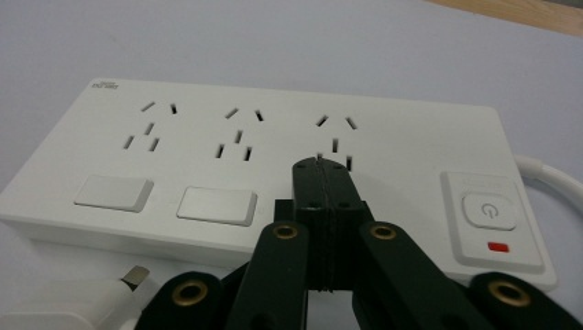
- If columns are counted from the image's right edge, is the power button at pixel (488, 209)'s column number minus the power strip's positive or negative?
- Negative.
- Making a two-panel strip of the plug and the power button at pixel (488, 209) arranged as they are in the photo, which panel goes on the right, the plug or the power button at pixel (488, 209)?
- The power button.
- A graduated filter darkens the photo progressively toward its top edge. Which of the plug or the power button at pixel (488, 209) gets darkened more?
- The power button.
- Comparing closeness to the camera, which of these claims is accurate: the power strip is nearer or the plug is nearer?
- The plug is nearer.
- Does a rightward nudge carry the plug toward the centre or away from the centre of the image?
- Toward the centre.
